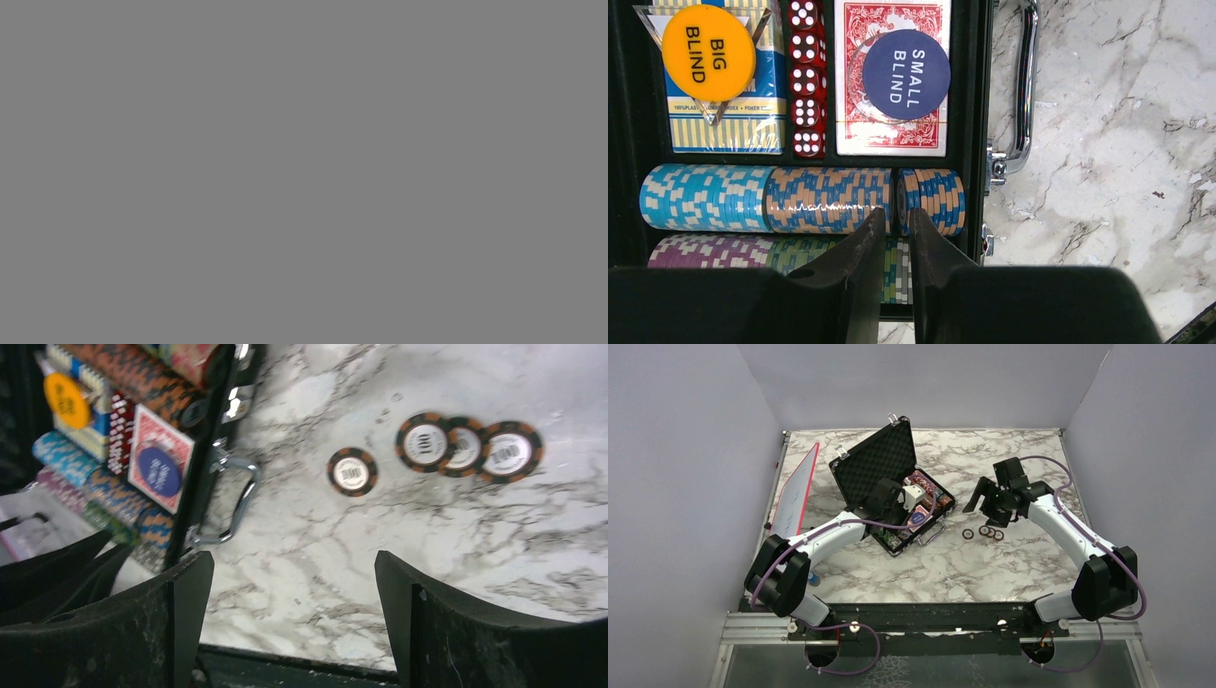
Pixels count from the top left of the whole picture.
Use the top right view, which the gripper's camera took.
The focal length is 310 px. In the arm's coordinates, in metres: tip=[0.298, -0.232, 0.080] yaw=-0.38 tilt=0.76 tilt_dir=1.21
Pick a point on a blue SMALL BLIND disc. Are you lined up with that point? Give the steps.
Blue SMALL BLIND disc: pixel (907, 74)
Where the gripper would land if lowered straight down: (901, 203)
Offset right in the picture ≈ 0.003 m
Offset up in the picture ≈ 0.071 m
Picture right, in the arm's axes = (cos(yaw), sin(yaw)) = (cos(-0.38), sin(-0.38)) = (0.929, -0.371)
Picture up, in the arm's axes = (-sin(yaw), cos(yaw)) = (0.371, 0.929)
Move = offset right × picture right + offset up × picture up = 0.003 × (0.929, -0.371) + 0.071 × (0.371, 0.929) = (0.029, 0.065) m
New position = tip + move = (0.298, -0.232) + (0.029, 0.065) = (0.327, -0.167) m
Length of the move = √(0.029² + 0.065²) = 0.071 m
Lined up (within 0.02 m)? 0.071 ≥ 0.02, so no
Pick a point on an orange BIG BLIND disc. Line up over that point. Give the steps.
Orange BIG BLIND disc: pixel (708, 52)
Where the gripper would land if lowered straight down: (901, 203)
Offset right in the picture ≈ -0.101 m
Offset up in the picture ≈ 0.081 m
Picture right, in the arm's axes = (cos(yaw), sin(yaw)) = (cos(-0.38), sin(-0.38)) = (0.929, -0.371)
Picture up, in the arm's axes = (-sin(yaw), cos(yaw)) = (0.371, 0.929)
Move = offset right × picture right + offset up × picture up = -0.101 × (0.929, -0.371) + 0.081 × (0.371, 0.929) = (-0.064, 0.113) m
New position = tip + move = (0.298, -0.232) + (-0.064, 0.113) = (0.234, -0.119) m
Length of the move = √((-0.064)² + 0.113²) = 0.130 m
Lined up to begin with (within 0.02 m)? 0.130 ≥ 0.02, so no
